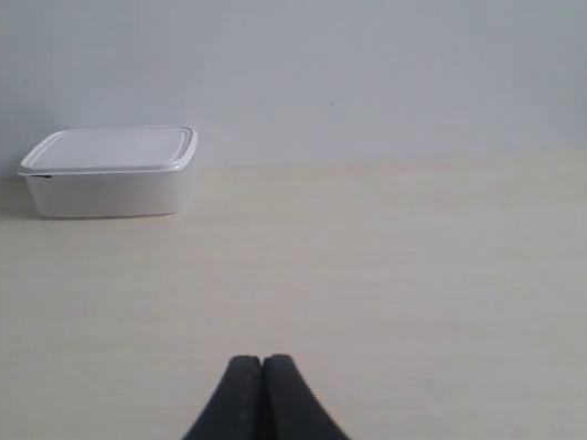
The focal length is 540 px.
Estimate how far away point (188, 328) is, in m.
0.445
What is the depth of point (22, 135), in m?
0.711
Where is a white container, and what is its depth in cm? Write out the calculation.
Location: (84, 171)
Opposite edges: (20, 174), (190, 170)
Size in the image = √((190 - 20)² + (174 - 170)²) = 170 px
True size ≈ 18.8 cm
Distance from the camera = focal length × true size / size in the image = 540 × 18.8 / 170 = 59.7 cm
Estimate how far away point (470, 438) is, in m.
0.336
